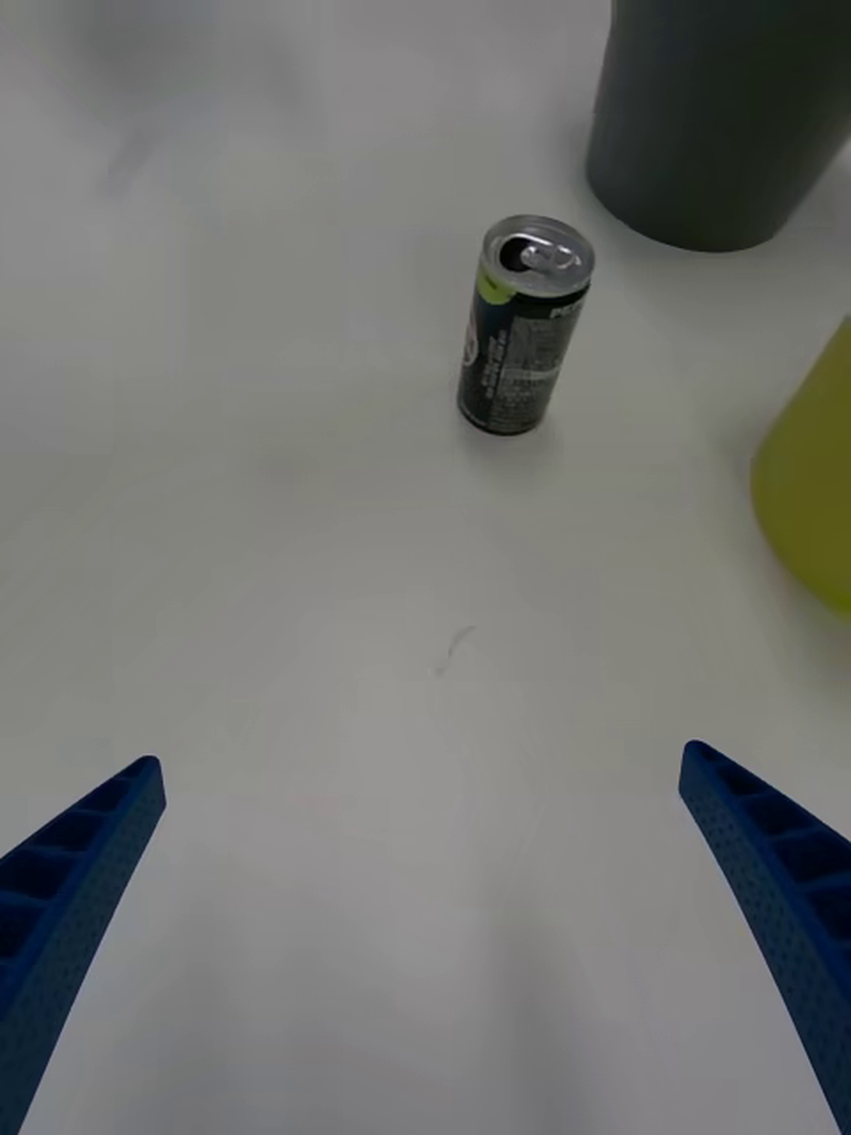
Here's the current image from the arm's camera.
Prompt: Please compute the straight-line distance between the gray bin near [718, 123] and the green bin near [812, 477]. Use cm. Just the number.
Response: 23.0

Prompt: Please, the length of the can in cm? Just the number.
Response: 11.1

Prompt: Set the gripper width for the can: how wide is it in cm? Just the number.
Response: 4.9

Prompt: how far away is the gray bin near [718, 123] from the camera in this shot
Use cm. Just the number.
Response: 40.2

